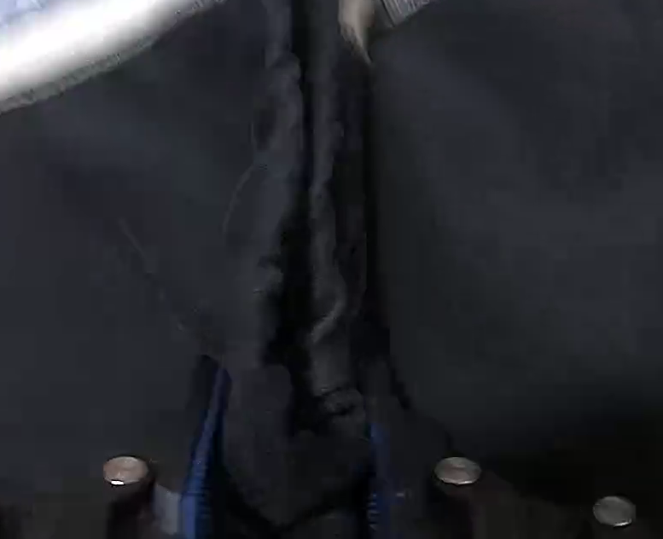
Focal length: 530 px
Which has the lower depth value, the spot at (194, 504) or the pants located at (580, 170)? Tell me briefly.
The spot at (194, 504) is the nearer one.
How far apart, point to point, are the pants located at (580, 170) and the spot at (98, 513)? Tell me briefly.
About 12.8 cm apart.
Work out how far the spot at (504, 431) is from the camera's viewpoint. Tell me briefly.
Somewhere near 11.2 cm.
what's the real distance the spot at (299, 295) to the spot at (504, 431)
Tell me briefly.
The distance is about 5.8 cm.
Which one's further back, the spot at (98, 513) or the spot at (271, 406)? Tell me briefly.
Looks like the spot at (271, 406).
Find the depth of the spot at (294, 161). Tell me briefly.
Roughly 13.2 cm.
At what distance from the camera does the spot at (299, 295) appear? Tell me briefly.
I'd estimate 12.4 cm.
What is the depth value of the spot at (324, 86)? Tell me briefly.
That's 13.7 cm.
